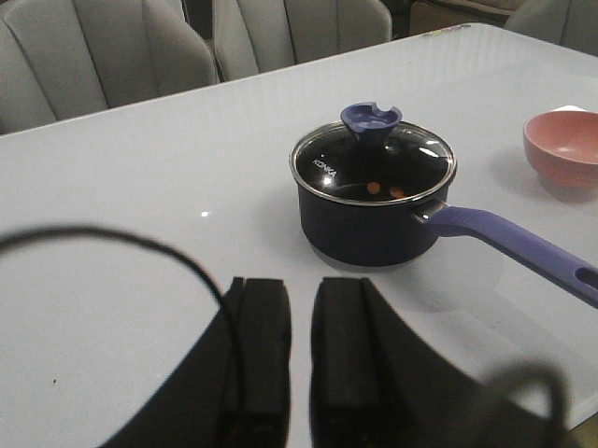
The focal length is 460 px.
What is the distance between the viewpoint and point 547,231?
1.674 feet

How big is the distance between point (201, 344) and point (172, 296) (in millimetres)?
400

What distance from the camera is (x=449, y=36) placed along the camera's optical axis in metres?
1.034

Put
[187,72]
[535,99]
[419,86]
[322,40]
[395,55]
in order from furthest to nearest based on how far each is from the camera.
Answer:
[322,40]
[187,72]
[395,55]
[419,86]
[535,99]

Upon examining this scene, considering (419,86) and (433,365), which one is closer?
(433,365)

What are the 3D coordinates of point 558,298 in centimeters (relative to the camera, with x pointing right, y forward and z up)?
(24.0, 43.2, -8.6)

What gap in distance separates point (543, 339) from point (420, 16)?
1698 mm

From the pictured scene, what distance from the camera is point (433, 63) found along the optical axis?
91.8cm

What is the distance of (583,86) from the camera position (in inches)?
31.31

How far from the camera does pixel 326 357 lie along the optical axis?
0.298 feet

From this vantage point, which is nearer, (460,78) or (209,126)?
(209,126)

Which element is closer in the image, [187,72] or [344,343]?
[344,343]

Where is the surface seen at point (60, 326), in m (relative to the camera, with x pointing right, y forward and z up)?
(-0.231, 0.449, -0.117)

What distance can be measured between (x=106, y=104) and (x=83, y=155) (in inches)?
15.94

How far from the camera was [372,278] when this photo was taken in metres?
0.464

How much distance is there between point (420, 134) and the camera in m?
0.516

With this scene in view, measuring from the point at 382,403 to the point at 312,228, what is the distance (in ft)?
1.328

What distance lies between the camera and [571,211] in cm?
53.4

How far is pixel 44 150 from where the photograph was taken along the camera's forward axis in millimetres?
741

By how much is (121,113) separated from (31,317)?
1.531 feet

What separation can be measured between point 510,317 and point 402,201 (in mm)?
144

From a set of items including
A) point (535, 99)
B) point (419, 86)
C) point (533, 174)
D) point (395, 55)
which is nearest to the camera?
point (533, 174)

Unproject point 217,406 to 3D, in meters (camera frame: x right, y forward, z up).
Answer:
(-0.013, 0.074, -0.032)
